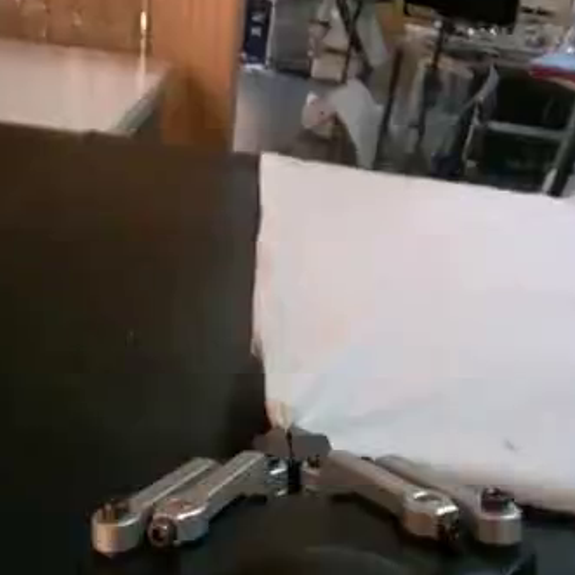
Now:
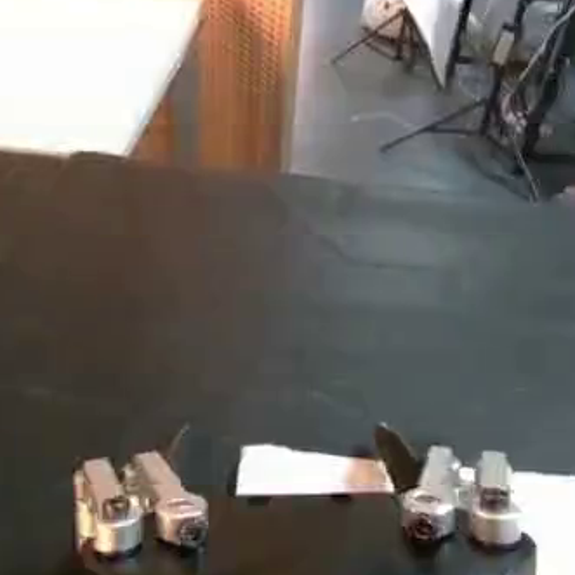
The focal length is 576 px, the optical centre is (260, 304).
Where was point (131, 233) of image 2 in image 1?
[124, 165]
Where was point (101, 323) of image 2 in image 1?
[110, 194]
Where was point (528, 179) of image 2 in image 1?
hidden
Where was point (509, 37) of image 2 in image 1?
[415, 132]
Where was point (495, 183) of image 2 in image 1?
hidden
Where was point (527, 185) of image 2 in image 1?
hidden
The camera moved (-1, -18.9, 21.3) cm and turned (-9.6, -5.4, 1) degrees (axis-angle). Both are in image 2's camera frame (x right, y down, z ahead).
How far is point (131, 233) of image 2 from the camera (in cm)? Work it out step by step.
Match in image 1: (124, 165)
Lens distortion: small
Corrected for the turn = (124, 165) rotated by (9.6, 5.4, -1) degrees = (171, 63)
Shift in y = 63 − 233 = -170 px
Pixels from centre = 63 − 304 = -241 px
Depth = (focal length × move down − pixels from centre × move ahead) / shift = (576 × (-18.9) − (-241) × 21.3) / (-170) = (-10886.4 − (-5133.3)) / (-170) = -5753.1 / (-170) = 33.8 cm
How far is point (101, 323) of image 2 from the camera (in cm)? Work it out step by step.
Match in image 1: (110, 194)
Lens distortion: small
Corrected for the turn = (110, 194) rotated by (9.6, 5.4, -1) degrees = (158, 95)
Shift in y = 95 − 323 = -228 px
Pixels from centre = 95 − 304 = -209 px
Depth = (focal length × move down − pixels from centre × move ahead) / shift = (576 × (-18.9) − (-209) × 21.3) / (-228) = (-10886.4 − (-4451.7)) / (-228) = -6434.7 / (-228) = 28.2 cm
